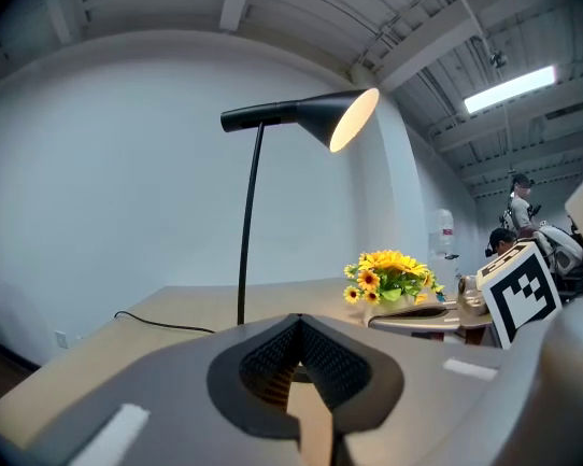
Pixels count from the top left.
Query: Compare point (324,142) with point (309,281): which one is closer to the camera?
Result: point (324,142)
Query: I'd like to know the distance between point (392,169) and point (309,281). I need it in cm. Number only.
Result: 106.6
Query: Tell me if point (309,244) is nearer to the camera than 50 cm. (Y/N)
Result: N
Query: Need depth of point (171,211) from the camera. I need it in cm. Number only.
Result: 69.7
